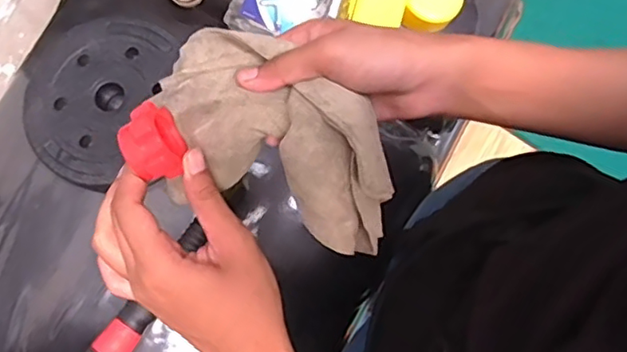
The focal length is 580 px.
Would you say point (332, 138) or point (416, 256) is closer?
point (332, 138)

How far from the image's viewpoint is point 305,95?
1.006 feet

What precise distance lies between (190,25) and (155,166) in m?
0.363

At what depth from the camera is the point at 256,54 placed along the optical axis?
0.321 m

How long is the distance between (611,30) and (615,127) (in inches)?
48.87

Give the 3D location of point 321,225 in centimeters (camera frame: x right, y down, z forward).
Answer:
(0.4, 2.7, 31.9)

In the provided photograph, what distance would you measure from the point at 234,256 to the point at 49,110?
340 millimetres

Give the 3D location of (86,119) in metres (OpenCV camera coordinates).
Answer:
(-0.219, -0.054, 0.539)

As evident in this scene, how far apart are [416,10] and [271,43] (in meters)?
0.328

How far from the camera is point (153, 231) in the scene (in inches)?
11.36

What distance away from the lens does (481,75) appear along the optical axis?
0.321 meters

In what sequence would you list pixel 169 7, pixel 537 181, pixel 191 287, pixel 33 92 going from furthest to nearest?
pixel 169 7, pixel 33 92, pixel 537 181, pixel 191 287

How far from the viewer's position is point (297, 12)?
1.952ft

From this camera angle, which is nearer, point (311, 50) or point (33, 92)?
point (311, 50)

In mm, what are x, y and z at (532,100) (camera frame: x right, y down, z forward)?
(123, -43, 337)

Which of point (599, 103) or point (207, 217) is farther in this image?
point (599, 103)

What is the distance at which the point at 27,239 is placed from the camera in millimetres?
551

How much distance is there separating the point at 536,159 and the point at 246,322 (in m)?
0.267

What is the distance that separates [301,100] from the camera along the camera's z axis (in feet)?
1.003

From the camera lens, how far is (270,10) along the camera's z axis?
0.592 metres

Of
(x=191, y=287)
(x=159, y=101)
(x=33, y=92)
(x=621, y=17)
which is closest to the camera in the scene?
(x=191, y=287)

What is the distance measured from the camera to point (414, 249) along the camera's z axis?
420 mm

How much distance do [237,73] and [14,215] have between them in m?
0.365
